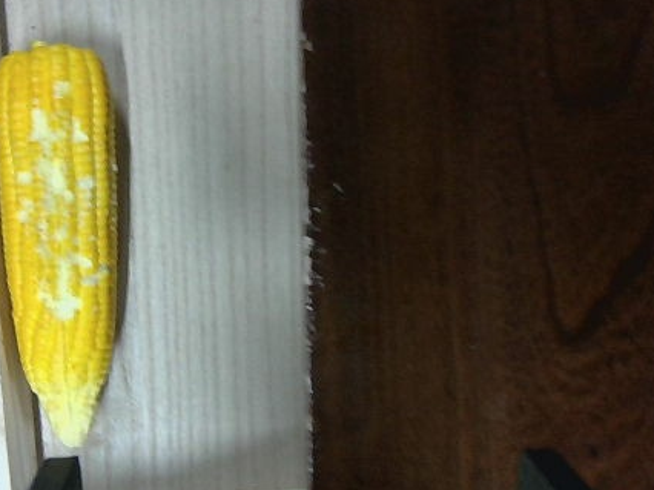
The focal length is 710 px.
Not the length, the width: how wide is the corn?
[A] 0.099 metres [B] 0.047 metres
B
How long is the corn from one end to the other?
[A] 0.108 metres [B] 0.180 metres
B
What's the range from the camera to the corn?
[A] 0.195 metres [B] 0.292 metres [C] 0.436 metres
B
